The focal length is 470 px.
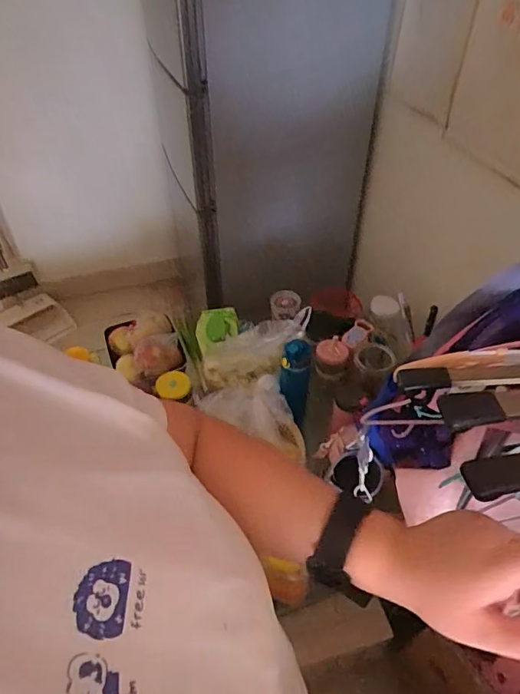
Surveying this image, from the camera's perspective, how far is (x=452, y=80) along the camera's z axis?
1.149m

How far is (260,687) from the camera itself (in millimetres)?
255

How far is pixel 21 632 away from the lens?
183mm

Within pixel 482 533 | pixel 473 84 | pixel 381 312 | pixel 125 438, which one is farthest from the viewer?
pixel 381 312

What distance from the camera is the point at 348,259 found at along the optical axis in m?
1.993

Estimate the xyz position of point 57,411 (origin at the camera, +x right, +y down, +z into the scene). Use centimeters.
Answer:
(-10.6, 3.4, 24.7)

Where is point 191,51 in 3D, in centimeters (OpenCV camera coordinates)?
(-17.5, -75.3, 120.2)

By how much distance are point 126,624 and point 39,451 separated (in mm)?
91

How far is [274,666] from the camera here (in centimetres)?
27.2

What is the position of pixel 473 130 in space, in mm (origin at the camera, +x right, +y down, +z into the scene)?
(510, -517, 1125)

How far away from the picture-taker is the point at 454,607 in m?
0.308

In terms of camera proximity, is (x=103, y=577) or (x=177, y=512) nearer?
(x=103, y=577)

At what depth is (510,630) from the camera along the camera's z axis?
29.1 cm

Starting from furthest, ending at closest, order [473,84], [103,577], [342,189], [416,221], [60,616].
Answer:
[342,189], [416,221], [473,84], [103,577], [60,616]

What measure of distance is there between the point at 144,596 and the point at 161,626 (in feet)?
0.055

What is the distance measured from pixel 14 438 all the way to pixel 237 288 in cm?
207.2

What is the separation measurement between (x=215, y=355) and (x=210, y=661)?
3.345 ft

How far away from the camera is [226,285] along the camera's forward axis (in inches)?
91.57

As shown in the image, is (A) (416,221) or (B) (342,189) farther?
(B) (342,189)

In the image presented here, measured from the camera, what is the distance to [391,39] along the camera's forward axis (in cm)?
134.8

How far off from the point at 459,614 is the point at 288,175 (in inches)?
62.74

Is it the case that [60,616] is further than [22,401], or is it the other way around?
[22,401]

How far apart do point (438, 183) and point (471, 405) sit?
3.720 feet
